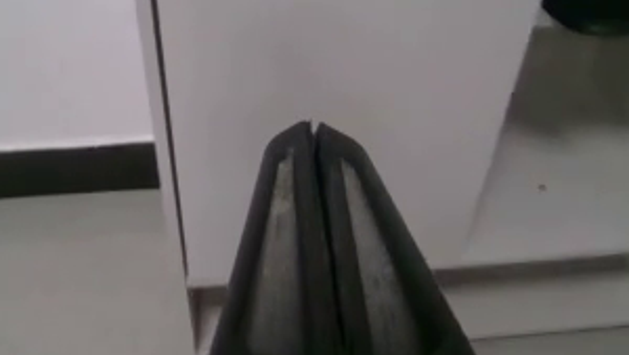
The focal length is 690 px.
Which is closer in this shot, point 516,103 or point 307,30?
point 307,30

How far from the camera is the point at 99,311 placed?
0.698m

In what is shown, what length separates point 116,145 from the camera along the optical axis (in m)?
0.770

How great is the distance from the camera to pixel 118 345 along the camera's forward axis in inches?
26.53

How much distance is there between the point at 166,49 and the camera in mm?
388

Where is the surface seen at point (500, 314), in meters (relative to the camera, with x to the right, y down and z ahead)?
(0.186, 0.138, 0.713)

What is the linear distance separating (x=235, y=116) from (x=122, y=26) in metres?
0.297

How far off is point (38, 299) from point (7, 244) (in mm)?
87

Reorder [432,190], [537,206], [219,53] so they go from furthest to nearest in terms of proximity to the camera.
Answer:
[537,206] > [432,190] > [219,53]

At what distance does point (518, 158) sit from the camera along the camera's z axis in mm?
700

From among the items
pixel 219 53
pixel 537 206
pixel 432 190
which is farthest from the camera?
pixel 537 206

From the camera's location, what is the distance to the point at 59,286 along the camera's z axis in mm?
715

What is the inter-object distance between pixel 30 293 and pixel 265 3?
0.478 m

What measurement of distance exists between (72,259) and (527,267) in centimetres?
49.0

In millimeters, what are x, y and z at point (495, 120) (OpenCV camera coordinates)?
(124, -39, 489)

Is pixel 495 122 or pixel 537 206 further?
pixel 537 206

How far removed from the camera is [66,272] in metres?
0.728

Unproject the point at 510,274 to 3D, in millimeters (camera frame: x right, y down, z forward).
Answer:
(204, 102, 744)

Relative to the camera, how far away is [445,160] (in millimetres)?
509

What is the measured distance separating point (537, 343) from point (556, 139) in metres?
0.208

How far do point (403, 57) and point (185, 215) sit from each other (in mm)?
188

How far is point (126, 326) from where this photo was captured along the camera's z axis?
0.689 metres

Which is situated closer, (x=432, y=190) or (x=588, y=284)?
(x=432, y=190)
